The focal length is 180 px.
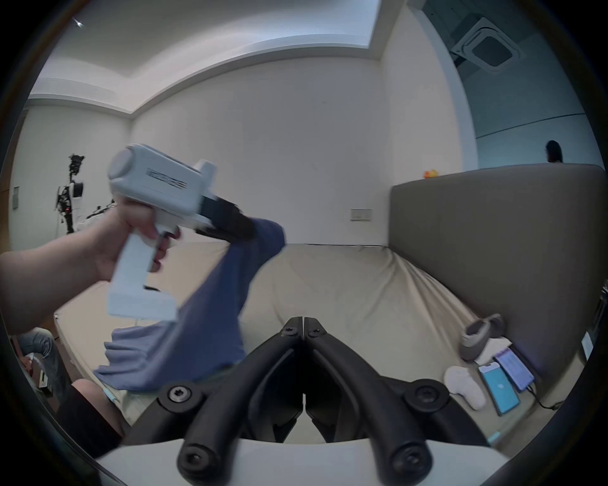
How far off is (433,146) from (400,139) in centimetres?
48.0

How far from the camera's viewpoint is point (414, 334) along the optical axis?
414 millimetres

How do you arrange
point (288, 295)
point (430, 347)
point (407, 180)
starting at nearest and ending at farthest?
point (430, 347), point (288, 295), point (407, 180)

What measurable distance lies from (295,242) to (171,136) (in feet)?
5.83

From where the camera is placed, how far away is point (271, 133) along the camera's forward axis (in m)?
1.32

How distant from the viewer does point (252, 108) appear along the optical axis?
4.150ft

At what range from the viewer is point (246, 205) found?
1.48 meters

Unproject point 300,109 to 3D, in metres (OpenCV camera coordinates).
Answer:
(-0.031, -1.131, 1.249)

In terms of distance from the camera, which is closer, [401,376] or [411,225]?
[401,376]

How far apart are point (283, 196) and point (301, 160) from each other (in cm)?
32.5

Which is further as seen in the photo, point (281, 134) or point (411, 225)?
point (281, 134)

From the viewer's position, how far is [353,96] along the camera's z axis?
3.845ft

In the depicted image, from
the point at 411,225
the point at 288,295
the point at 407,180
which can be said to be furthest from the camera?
the point at 407,180

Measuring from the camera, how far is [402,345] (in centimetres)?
38.4

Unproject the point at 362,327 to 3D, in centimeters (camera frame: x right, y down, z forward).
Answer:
(17.5, 25.2, 48.4)

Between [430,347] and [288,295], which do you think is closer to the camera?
[430,347]

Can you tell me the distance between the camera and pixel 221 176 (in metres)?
1.43

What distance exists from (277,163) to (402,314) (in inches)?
53.60

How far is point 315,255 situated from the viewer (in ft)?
3.95

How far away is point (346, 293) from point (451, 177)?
682mm

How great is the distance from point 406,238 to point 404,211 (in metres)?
0.18

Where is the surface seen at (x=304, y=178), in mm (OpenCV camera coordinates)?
(1, -525, 1389)

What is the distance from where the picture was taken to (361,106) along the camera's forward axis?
1.19 meters
